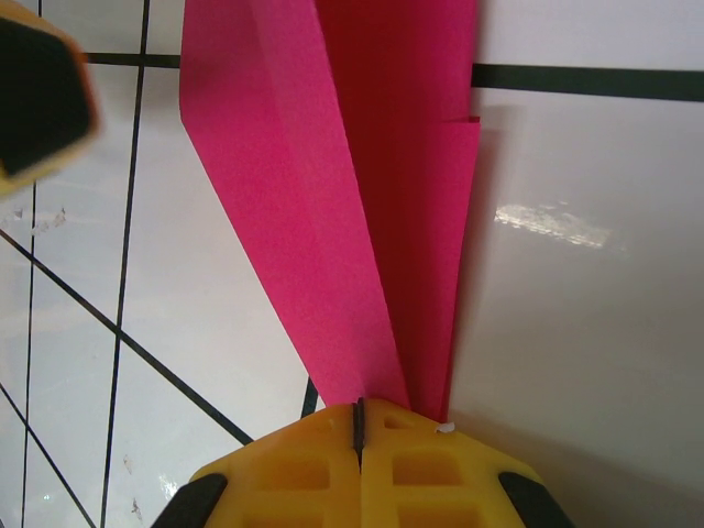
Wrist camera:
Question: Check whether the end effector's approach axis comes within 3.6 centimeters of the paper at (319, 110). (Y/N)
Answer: N

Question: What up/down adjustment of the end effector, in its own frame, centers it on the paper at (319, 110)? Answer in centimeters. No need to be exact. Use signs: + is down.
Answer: -6

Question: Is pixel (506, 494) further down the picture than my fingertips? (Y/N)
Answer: Y

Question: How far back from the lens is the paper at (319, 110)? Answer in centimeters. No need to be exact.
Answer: 8

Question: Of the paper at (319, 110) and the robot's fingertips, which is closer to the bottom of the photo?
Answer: the robot's fingertips

